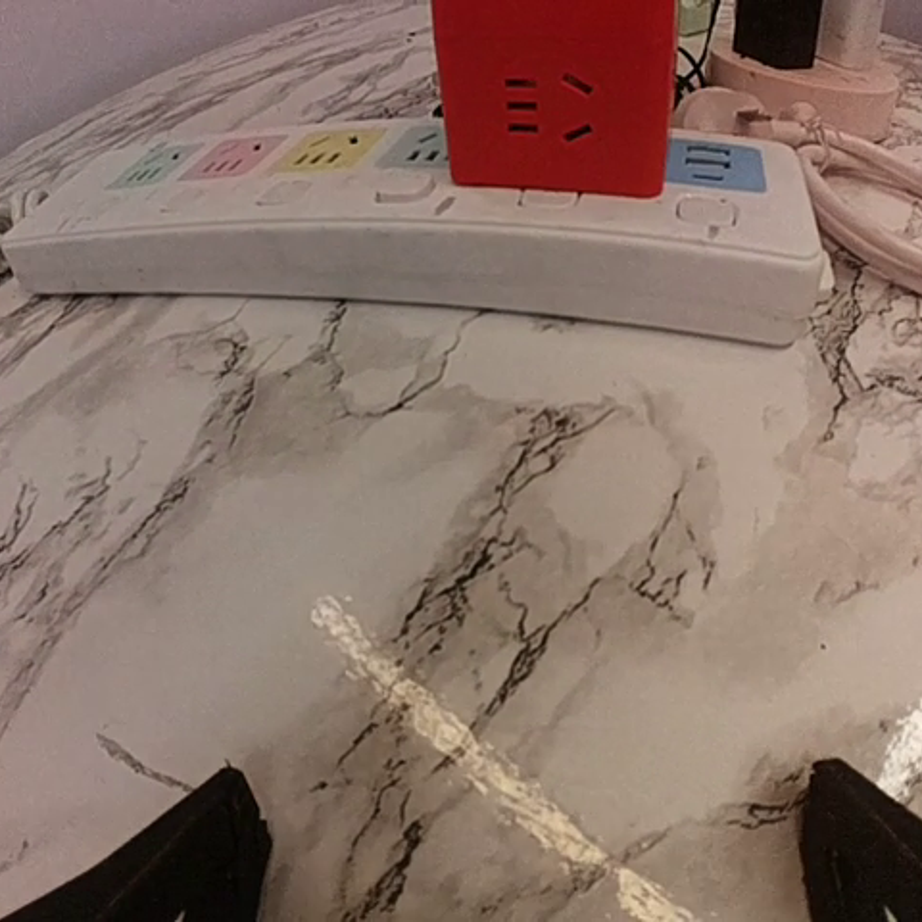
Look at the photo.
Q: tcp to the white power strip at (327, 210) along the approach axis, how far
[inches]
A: About 4.7 inches, forward only.
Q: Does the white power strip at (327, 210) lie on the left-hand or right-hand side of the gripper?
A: Pretty sure it's left.
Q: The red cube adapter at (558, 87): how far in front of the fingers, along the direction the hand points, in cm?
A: Around 9.5 centimeters to go.
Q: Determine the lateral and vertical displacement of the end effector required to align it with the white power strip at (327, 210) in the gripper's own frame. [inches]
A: You'd move 2.2 inches left and 3.3 inches up.
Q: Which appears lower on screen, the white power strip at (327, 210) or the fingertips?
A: The fingertips are lower in the picture.
